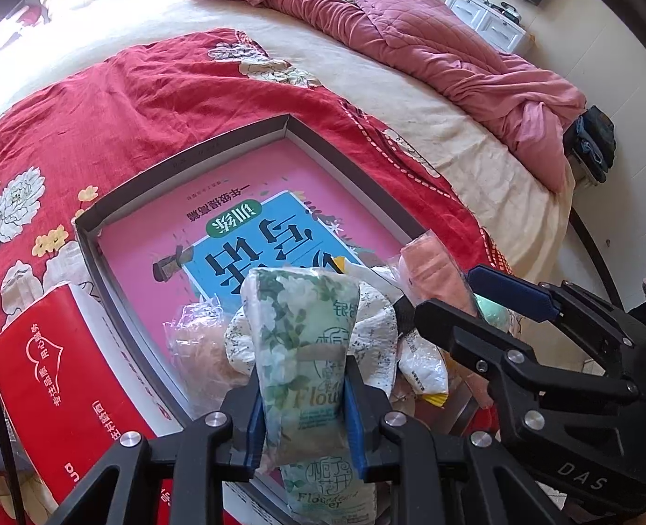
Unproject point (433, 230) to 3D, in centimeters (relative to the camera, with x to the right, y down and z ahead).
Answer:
(11.2, -3.4, 27.4)

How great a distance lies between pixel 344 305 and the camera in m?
0.108

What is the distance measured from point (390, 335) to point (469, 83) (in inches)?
21.72

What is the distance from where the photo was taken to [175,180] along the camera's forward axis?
0.213 metres

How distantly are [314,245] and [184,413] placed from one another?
15.4cm

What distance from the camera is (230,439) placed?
0.222 feet

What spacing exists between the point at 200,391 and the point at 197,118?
0.900 feet

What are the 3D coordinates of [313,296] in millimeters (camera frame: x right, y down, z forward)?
(-3, 12, 101)

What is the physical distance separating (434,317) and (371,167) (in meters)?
0.219

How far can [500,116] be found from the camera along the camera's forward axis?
446mm

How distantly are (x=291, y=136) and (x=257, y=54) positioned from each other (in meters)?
0.258

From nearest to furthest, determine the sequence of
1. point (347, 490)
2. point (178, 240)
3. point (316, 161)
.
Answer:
point (347, 490) → point (178, 240) → point (316, 161)

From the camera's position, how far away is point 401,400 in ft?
0.470

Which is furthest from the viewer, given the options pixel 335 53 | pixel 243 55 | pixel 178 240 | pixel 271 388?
pixel 335 53

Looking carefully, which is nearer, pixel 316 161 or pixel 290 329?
pixel 290 329

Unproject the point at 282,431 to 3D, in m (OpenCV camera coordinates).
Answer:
(-0.013, 0.054, 0.079)

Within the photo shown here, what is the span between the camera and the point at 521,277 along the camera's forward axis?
29.6 centimetres

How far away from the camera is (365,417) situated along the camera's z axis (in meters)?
0.075

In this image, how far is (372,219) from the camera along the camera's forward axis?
0.846ft

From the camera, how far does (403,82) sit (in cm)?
45.5

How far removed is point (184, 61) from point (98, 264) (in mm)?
347

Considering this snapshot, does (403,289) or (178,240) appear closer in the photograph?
(403,289)

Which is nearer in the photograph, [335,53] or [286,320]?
[286,320]
